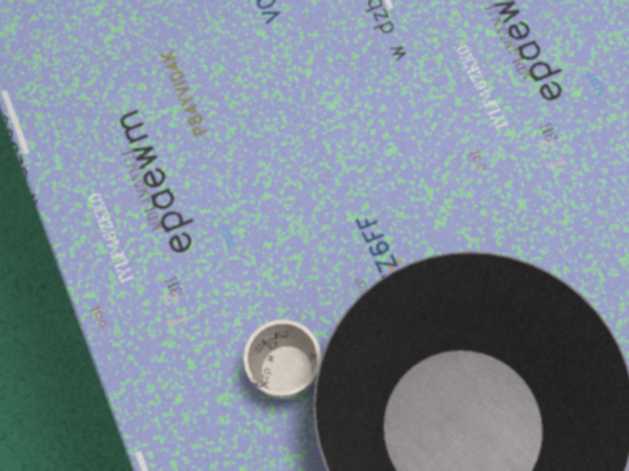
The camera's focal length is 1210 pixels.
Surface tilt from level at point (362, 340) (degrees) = 65°
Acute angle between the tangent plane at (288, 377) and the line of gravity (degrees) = 90°
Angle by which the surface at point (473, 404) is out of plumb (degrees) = 90°
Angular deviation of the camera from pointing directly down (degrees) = 18°
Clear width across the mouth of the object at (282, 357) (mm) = 46 millimeters
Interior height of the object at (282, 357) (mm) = 46 millimeters
